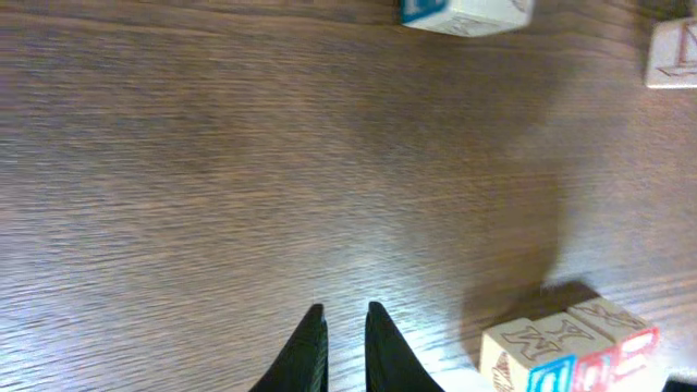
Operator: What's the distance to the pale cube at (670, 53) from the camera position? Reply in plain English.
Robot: It's roughly 17 centimetres from the lens.
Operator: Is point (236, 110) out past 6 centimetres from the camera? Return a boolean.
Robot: true
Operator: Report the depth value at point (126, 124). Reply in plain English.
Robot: Looks like 11 centimetres.
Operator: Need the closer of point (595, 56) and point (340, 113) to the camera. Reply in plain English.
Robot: Point (340, 113) is nearer.
